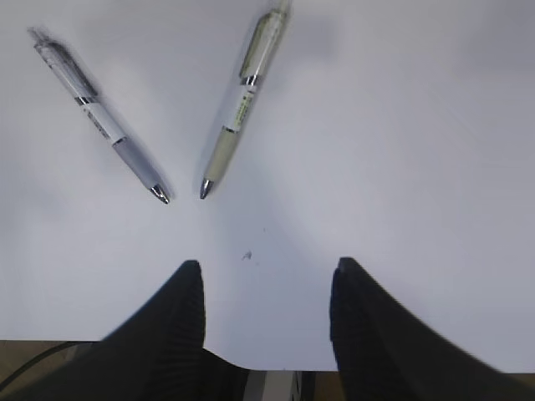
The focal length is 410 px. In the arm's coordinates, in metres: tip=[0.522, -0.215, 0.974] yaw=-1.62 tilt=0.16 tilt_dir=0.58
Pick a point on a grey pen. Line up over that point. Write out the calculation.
Grey pen: at (54, 53)
Spot straight below the gripper: (284, 146)
Offset right in the picture ≈ -0.157 m
Offset up in the picture ≈ 0.061 m
Picture right, in the arm's axes = (cos(yaw), sin(yaw)) = (cos(-1.62), sin(-1.62)) = (-0.049, -0.999)
Picture up, in the arm's axes = (-sin(yaw), cos(yaw)) = (0.999, -0.049)
Move = offset right · picture right + offset up · picture up = -0.157 · (-0.049, -0.999) + 0.061 · (0.999, -0.049) = (0.069, 0.154) m
Target = tip + move = (0.522, -0.215) + (0.069, 0.154) = (0.591, -0.061) m
Distance to move = √(0.069² + 0.154²) = 0.169 m
Lined up to begin with (within 0.02 m)? 0.169 ≥ 0.02, so no
